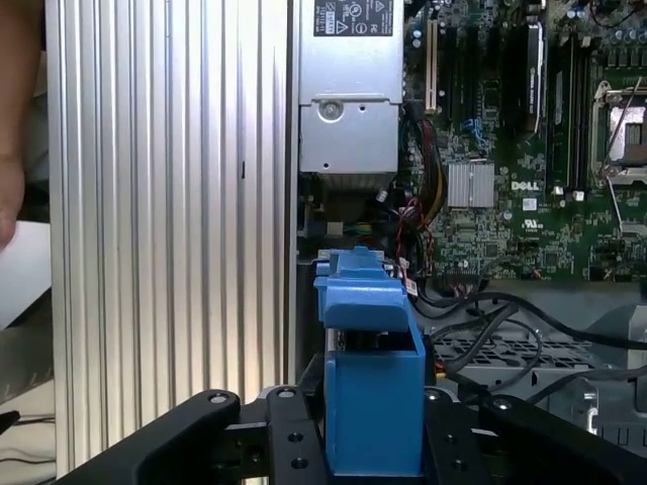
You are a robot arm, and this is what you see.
Prompt: In terms of distance to the camera, which is greater: the perforated cage @ 505,354 or pixel 340,444? Reply in plain English.
Response: It's the perforated cage @ 505,354.

Prompt: How far off is pixel 196,58 from whoever took this picture? Reply in plain English.
Response: 42.3 centimeters or so.

Prompt: Estimate how far from the lens pixel 161,47 is. Reply in plain English.
Response: Roughly 42.5 centimeters from the viewpoint.

Prompt: Which would the camera see as farther away: pixel 399,350 or pixel 385,44? Reply in plain English.
Response: Pixel 385,44, I'd say.

Prompt: Which has the lower depth value, pixel 528,41 or pixel 536,205? Reply in plain English.
Response: Pixel 528,41 is the nearer one.

